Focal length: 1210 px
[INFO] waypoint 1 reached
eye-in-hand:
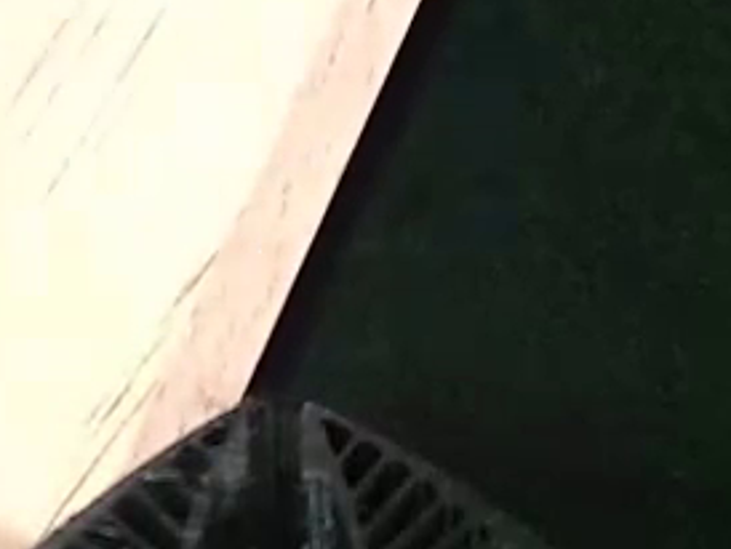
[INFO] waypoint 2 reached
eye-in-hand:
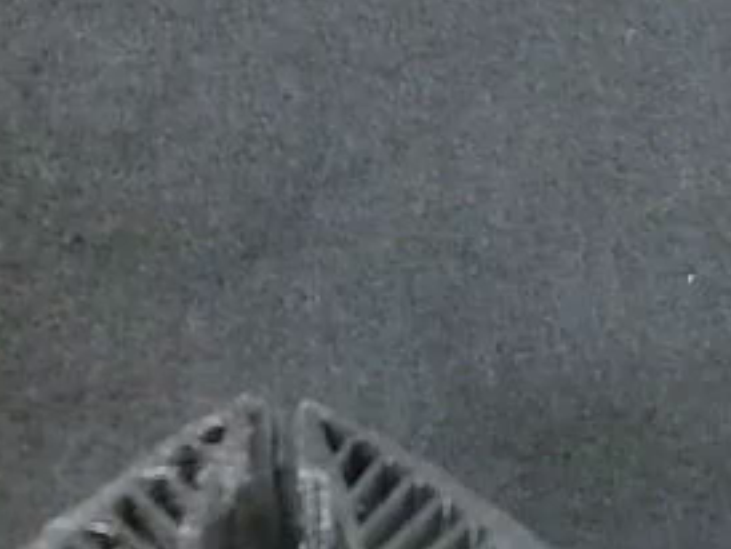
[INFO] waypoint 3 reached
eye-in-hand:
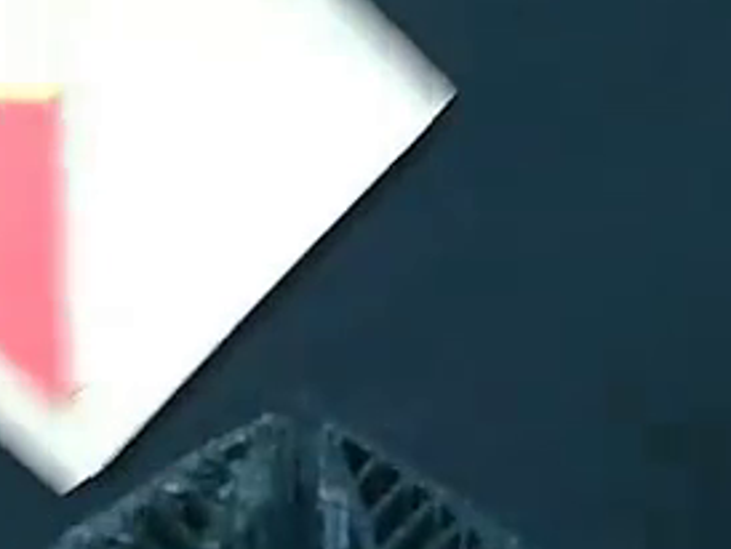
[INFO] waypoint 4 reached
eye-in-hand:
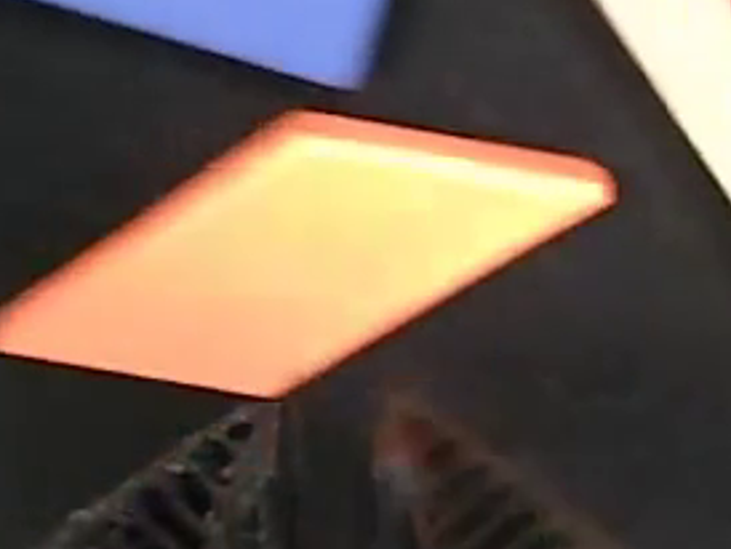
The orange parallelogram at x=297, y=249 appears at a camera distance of 0.14 m.
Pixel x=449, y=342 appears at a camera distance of 0.15 m.
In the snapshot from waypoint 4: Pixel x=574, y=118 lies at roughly 0.14 m from the camera.
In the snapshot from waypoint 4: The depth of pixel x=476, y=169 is 0.14 m.
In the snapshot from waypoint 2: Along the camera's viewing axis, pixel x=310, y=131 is 0.20 m out.
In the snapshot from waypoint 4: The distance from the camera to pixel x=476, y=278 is 0.15 m.
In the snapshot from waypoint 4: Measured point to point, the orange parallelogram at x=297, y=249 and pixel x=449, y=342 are 0.02 m apart.
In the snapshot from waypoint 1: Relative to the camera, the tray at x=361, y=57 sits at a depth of 0.16 m.
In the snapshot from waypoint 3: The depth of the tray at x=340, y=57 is 0.27 m.
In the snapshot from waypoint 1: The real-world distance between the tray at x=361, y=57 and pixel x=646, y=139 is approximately 0.04 m.
